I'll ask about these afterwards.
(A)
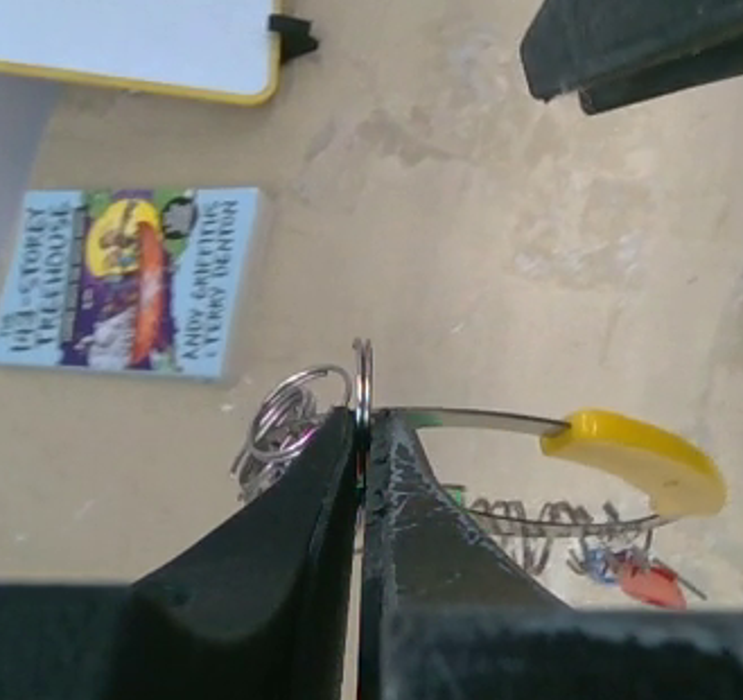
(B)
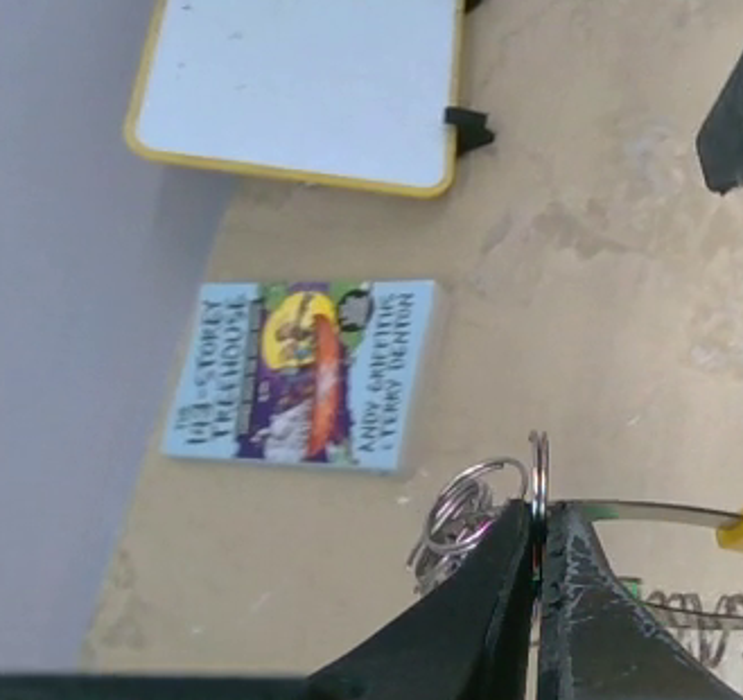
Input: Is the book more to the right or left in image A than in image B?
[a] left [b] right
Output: a
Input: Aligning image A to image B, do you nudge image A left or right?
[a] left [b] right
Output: b
